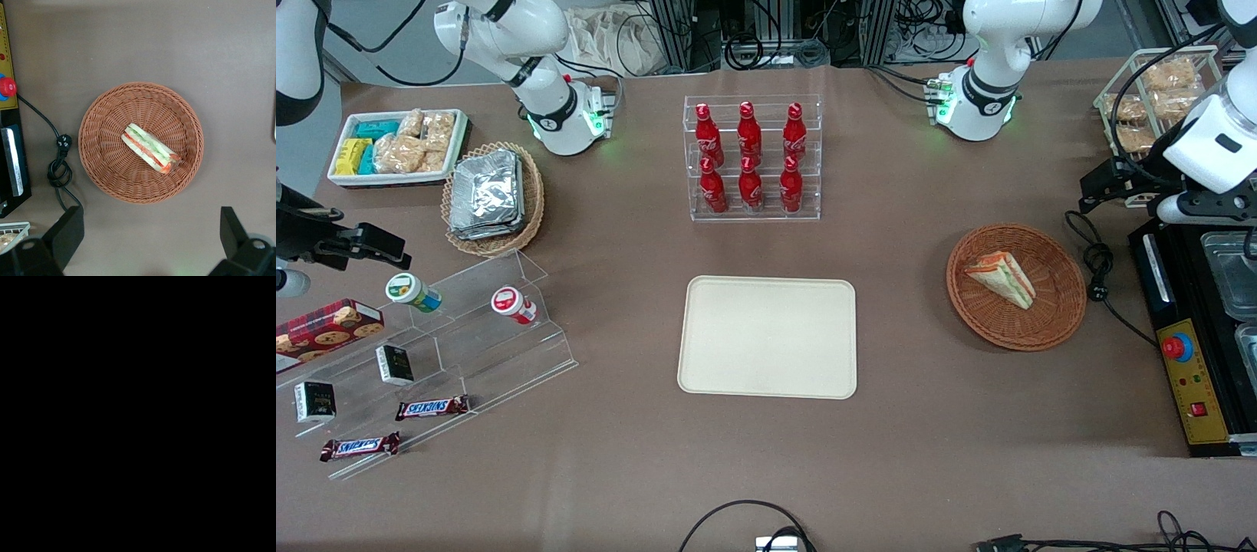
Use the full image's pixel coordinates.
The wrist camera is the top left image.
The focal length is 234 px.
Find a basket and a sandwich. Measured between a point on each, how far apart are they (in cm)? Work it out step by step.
Basket: at (106, 150), depth ≈ 58.6 cm
Sandwich: at (150, 148), depth ≈ 50.5 cm
Offset across the image ≈ 11.7 cm
Depth offset = 58.6 - 50.5 = 8.1 cm
Distance = √(offset across the image² + depth offset²) = √(11.7² + 8.1²) = 14.2 cm
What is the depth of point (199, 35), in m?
0.555
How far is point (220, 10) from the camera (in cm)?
54.6
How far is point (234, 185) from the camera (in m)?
0.632
